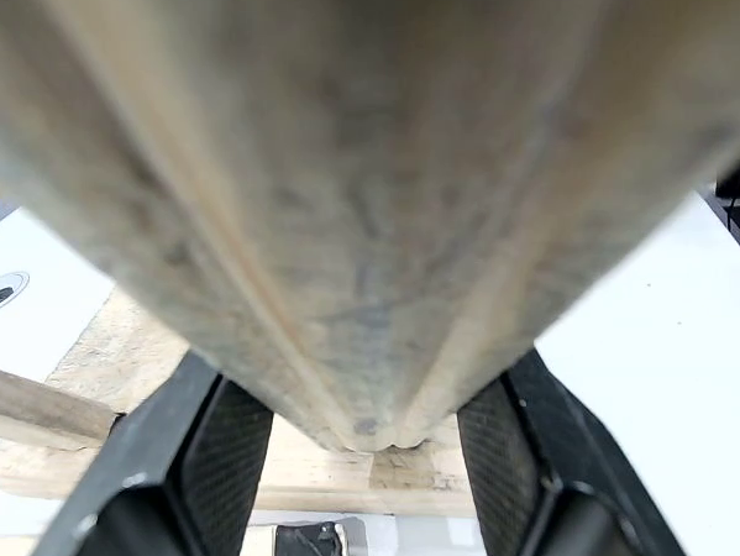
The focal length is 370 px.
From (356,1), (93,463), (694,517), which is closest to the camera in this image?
(356,1)

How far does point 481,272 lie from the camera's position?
48mm

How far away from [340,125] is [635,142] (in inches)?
1.12

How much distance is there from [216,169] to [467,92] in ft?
0.082

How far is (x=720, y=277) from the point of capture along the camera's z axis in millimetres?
201

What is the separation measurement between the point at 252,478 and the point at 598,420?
6.3cm

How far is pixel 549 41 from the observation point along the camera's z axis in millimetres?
32

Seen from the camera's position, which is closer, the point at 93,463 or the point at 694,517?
the point at 93,463

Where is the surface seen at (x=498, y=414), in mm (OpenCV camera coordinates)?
(22, 24, 63)

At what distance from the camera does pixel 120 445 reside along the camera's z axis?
55mm

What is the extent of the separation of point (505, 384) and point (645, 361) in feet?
0.512

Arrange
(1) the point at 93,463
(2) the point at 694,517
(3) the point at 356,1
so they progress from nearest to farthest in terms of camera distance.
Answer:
(3) the point at 356,1, (1) the point at 93,463, (2) the point at 694,517

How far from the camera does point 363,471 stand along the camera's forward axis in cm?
13.5

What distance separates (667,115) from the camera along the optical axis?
35 mm

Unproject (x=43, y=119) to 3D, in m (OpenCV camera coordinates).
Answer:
(-0.029, -0.014, 0.035)

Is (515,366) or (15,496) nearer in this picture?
(515,366)

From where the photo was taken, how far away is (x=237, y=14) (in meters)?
0.030

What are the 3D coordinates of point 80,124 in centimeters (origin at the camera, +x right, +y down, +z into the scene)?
(-2.6, -1.4, 3.5)

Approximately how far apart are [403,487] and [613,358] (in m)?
0.122

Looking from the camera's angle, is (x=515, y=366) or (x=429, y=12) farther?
(x=515, y=366)

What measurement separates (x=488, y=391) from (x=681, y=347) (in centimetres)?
16.7

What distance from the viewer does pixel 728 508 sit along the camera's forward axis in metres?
0.124

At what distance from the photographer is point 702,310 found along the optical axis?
0.187 meters
